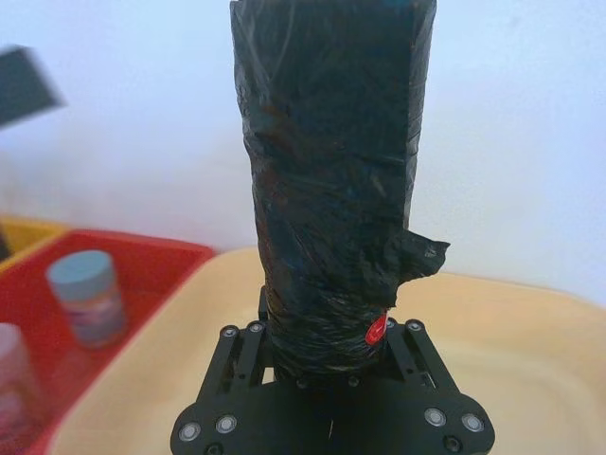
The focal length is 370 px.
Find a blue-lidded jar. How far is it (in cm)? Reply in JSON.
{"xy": [82, 280], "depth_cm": 31.0}
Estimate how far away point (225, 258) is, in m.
0.359
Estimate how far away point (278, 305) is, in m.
0.115
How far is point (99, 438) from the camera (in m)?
0.219
